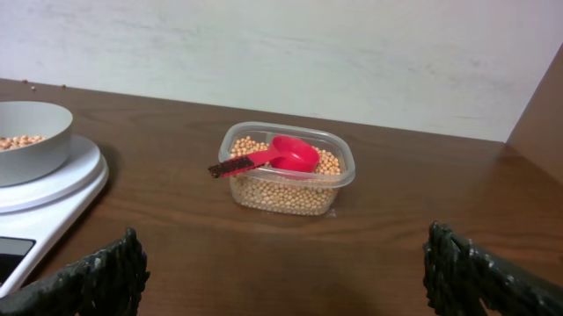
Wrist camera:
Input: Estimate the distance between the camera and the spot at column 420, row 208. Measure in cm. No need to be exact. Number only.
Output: 40
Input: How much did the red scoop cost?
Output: The photo can't show its price
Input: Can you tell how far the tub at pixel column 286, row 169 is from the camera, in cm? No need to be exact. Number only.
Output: 30
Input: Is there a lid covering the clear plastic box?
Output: No, it's open
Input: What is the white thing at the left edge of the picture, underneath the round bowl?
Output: It looks like a weighing scale
